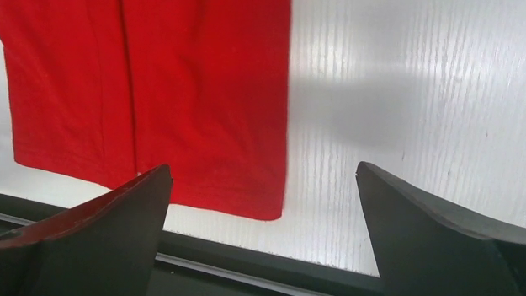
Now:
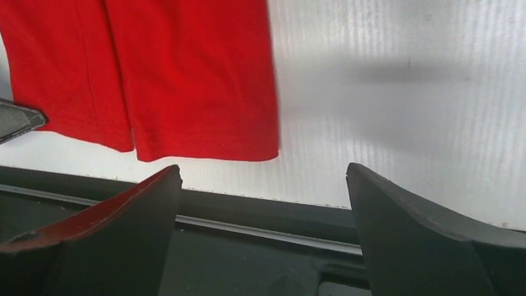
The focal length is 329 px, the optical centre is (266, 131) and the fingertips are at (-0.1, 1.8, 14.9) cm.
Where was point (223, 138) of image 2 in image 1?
[231, 194]
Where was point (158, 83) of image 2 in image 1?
[174, 138]
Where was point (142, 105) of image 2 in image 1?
[153, 154]
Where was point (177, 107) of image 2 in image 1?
[190, 161]
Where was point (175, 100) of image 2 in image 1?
[188, 155]
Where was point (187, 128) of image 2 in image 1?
[196, 181]
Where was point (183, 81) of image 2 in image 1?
[200, 139]
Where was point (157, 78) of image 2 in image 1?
[174, 133]
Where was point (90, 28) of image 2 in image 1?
[111, 77]
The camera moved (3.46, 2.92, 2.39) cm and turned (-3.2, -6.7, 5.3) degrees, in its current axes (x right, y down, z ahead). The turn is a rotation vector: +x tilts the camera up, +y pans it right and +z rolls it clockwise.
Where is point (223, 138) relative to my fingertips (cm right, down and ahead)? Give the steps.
In image 1: (231, 194)
Lens distortion: small
Without the rotation = (231, 194) rotated by (3.2, 6.7, -5.3) degrees = (275, 176)
Parallax in x = 275 − 223 = 52 px
Pixels from centre = 275 − 266 = 9 px
Depth = (focal length × move right − pixels from centre × move ahead) ÷ parallax = (329 × 3.46 − 9 × 2.39) ÷ 52 = (1138.34 − 21.51) ÷ 52 = 1116.83 ÷ 52 = 21.5 cm
Right of the camera = (x − centre x) × depth ÷ focal length = (223 − 266) × 21.5 ÷ 329 = -2.8 cm
Down from the camera = (y − centre y) × depth ÷ focal length = (138 − 131) × 21.5 ÷ 329 = 0.5 cm
Offset = (right, down, depth) − fingertips = (-2.8, 0.5, 21.5) − (-0.1, 1.8, 14.9) = (-2.7, -1.3, 6.6) cm
Between the fingers? no
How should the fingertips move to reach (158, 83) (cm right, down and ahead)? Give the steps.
In image 1: (174, 138)
Lens distortion: small
Without the rotation = (174, 138) rotated by (3.2, 6.7, -5.3) degrees = (214, 126)
Parallax in x = 214 − 158 = 56 px
Pixels from centre = 214 − 266 = -52 px
Depth = (focal length × move right − pixels from centre × move ahead) ÷ parallax = (329 × 3.46 − (-52) × 2.39) ÷ 56 = (1138.34 − (-124.28)) ÷ 56 = 1262.62 ÷ 56 = 22.5 cm
Right of the camera = (x − centre x) × depth ÷ focal length = (158 − 266) × 22.5 ÷ 329 = -7.4 cm
Down from the camera = (y − centre y) × depth ÷ focal length = (83 − 131) × 22.5 ÷ 329 = -3.3 cm
Offset = (right, down, depth) − fingertips = (-7.4, -3.3, 22.5) − (-0.1, 1.8, 14.9) = (-7.3, -5.1, 7.6) cm
Between the fingers? no
